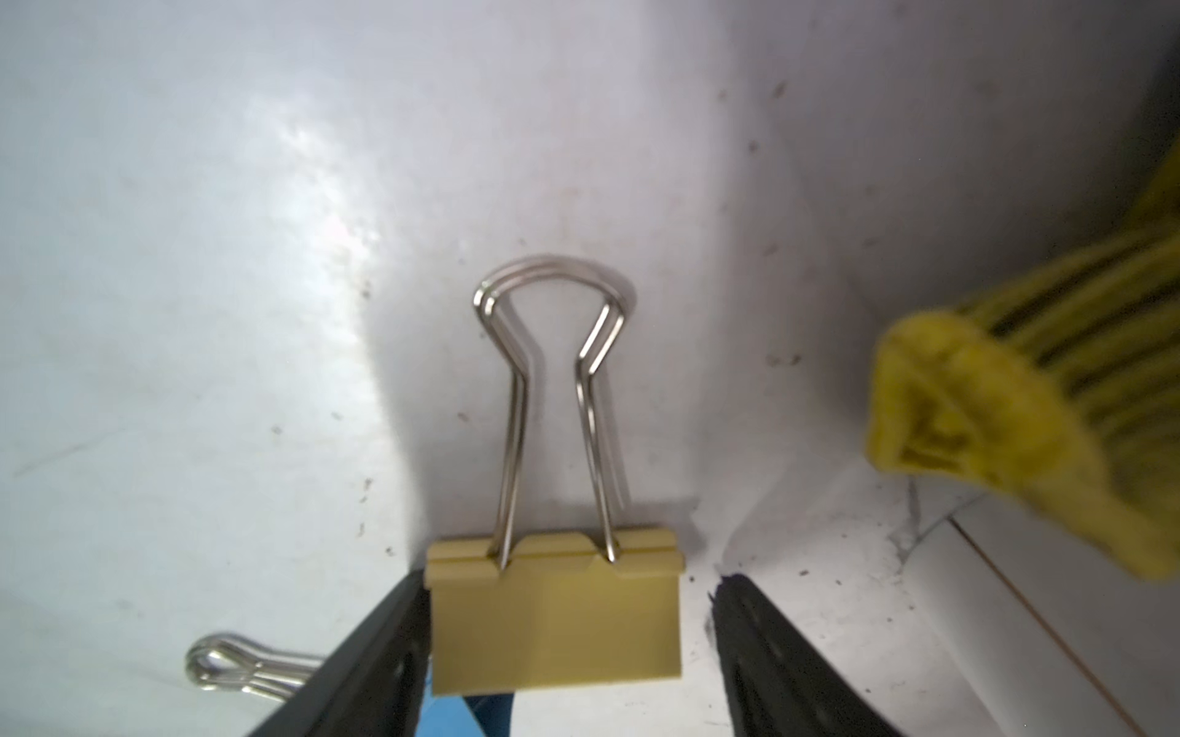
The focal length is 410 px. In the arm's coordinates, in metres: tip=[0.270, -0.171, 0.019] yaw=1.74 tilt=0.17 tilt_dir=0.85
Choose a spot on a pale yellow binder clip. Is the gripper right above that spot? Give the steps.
Pale yellow binder clip: at (550, 610)
Spot straight below the gripper: (581, 596)
Offset right in the picture ≈ -0.008 m
Offset up in the picture ≈ 0.008 m, after correcting for the viewing angle (in raw pixels, the point is below the landing spot)
Picture right, in the arm's axes = (cos(yaw), sin(yaw)) = (cos(1.74), sin(1.74)) = (-0.168, 0.986)
Picture up, in the arm's axes = (-sin(yaw), cos(yaw)) = (-0.986, -0.168)
Move = offset right × picture right + offset up × picture up = -0.008 × (-0.168, 0.986) + 0.008 × (-0.986, -0.168) = (-0.007, -0.009) m
New position = tip + move = (0.270, -0.171) + (-0.007, -0.009) = (0.263, -0.180) m
Length of the move = √((-0.007)² + (-0.009)²) = 0.011 m
Lined up (within 0.02 m)? 0.011 < 0.02, so yes
